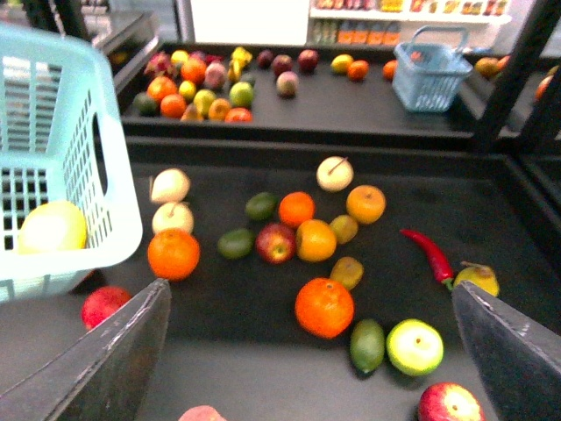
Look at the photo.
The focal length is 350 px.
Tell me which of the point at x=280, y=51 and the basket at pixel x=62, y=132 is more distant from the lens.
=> That's the point at x=280, y=51.
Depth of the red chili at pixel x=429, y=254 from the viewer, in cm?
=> 72 centimeters, roughly.
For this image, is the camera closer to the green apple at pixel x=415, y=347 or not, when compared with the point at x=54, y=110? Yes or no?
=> no
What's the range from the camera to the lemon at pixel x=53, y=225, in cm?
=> Approximately 37 centimeters.
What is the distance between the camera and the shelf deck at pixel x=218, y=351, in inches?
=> It's roughly 22 inches from the lens.
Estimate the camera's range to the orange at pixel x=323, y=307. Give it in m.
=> Its depth is about 0.55 meters.
